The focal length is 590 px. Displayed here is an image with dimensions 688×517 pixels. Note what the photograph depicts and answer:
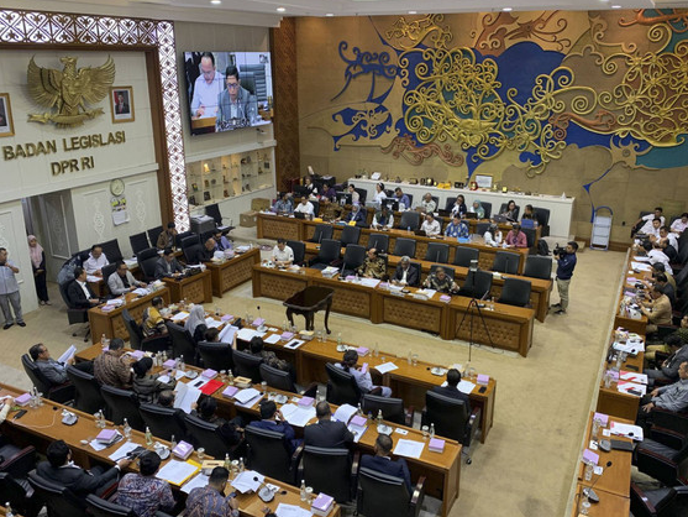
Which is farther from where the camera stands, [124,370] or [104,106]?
[104,106]

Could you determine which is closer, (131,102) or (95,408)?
(95,408)

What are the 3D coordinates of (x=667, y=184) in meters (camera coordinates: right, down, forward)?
(8.10, -1.84, 14.55)

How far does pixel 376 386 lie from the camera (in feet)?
25.4

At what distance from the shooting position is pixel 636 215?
49.4 ft

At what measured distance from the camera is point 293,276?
38.4 ft

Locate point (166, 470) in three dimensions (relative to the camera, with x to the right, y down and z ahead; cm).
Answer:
(-175, 209, 586)

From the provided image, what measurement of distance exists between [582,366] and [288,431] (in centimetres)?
548

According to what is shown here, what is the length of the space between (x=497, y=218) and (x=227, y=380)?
922cm

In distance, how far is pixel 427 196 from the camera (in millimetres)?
15322

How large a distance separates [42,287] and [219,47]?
7761 mm

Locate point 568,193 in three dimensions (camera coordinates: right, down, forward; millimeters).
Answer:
(6028, -1738, 15659)

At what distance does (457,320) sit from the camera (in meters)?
10.2

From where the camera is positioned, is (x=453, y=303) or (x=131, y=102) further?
(x=131, y=102)

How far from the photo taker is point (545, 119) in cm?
1548

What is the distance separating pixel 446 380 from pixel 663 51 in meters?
11.0

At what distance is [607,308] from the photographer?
11730mm

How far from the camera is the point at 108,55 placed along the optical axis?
1291 cm

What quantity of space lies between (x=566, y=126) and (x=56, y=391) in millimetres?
13181

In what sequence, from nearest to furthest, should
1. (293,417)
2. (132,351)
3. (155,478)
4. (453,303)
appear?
(155,478) < (293,417) < (132,351) < (453,303)

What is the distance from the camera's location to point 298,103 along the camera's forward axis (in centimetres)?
1914

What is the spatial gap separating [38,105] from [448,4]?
825 cm

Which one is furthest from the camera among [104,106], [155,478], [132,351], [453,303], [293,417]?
[104,106]
